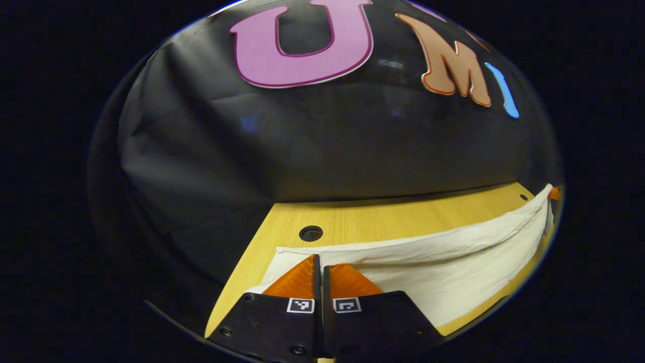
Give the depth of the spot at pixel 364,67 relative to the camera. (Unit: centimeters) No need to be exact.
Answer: ~19 centimeters
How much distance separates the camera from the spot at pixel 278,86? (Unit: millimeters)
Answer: ~223 millimeters
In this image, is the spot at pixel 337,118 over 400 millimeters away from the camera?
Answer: nope
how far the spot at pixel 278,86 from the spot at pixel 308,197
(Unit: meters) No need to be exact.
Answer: ~0.29 meters
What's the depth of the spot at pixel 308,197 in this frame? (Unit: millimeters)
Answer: ~398 millimeters
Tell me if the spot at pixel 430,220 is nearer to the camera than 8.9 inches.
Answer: nope
